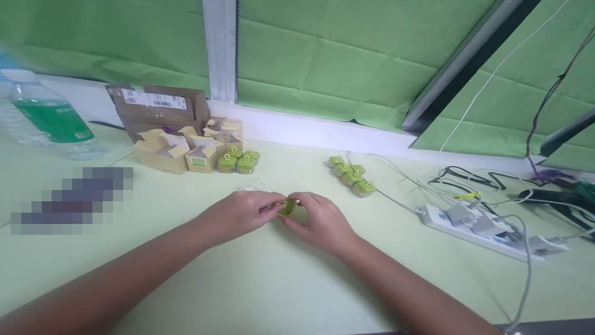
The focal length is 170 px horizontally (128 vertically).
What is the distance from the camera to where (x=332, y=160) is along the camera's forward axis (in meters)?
0.559

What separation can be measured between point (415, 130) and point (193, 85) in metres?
0.926

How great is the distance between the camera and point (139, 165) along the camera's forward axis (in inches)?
15.89

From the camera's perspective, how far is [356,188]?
0.461 m

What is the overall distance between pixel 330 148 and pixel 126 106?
63.1 centimetres

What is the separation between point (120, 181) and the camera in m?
0.361

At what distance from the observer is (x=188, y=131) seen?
1.315 ft

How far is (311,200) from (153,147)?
1.248 feet

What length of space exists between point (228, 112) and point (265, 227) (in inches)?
20.95

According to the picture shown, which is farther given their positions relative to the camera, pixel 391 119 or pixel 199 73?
pixel 391 119

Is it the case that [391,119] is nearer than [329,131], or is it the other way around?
[329,131]

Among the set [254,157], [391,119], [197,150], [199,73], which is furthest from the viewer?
[391,119]

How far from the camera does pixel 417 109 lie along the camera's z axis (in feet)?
2.204

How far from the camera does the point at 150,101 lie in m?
0.374

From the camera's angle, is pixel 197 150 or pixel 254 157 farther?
pixel 254 157

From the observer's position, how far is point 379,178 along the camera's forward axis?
0.585 m

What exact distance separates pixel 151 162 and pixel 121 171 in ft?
0.184

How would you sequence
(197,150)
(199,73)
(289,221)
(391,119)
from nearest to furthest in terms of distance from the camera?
1. (289,221)
2. (197,150)
3. (199,73)
4. (391,119)

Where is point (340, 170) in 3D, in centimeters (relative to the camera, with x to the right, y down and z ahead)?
(13.2, 1.0, 51.4)

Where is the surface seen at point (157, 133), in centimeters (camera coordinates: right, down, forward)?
(-30.6, -10.0, 35.0)

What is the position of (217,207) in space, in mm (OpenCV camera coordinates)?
(-112, 74, 234)

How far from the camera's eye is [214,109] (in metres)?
0.585

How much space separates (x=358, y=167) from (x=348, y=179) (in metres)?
0.075
